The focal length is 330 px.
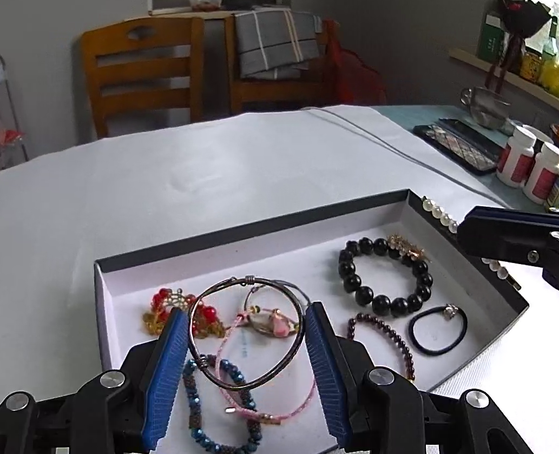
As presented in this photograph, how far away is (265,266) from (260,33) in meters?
0.989

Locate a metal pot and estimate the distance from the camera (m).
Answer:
[487, 106], 0.659 m

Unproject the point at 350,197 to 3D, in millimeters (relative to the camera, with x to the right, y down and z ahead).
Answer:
(81, -33, 371)

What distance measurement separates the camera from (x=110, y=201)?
334mm

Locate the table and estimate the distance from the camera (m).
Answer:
[140, 179], 0.370 m

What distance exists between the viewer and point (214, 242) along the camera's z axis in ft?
0.817

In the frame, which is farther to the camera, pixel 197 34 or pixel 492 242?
pixel 197 34

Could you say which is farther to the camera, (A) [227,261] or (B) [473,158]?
(B) [473,158]

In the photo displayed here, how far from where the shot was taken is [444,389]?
197 mm

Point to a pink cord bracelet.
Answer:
(276, 412)

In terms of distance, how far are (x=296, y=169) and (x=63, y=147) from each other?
106.2cm

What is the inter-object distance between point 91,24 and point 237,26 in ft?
1.659

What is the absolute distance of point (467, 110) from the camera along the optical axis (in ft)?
2.438

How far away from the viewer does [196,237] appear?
0.786 feet

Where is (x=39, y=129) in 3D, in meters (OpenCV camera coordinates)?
(-0.856, -0.363, 0.936)

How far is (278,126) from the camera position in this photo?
20.21 inches

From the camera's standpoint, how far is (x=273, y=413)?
17.9 centimetres

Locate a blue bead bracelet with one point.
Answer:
(222,439)

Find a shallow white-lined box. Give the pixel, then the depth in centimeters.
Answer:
(119, 303), 23.0 centimeters

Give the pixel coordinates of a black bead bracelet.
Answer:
(384,276)

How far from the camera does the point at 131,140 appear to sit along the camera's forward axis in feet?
1.469

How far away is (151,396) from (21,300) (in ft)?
0.781

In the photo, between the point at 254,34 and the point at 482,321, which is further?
the point at 254,34
